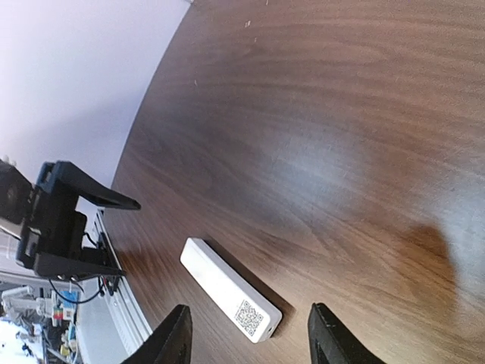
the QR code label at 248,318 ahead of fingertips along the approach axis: 82mm.
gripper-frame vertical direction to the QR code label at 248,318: Down.
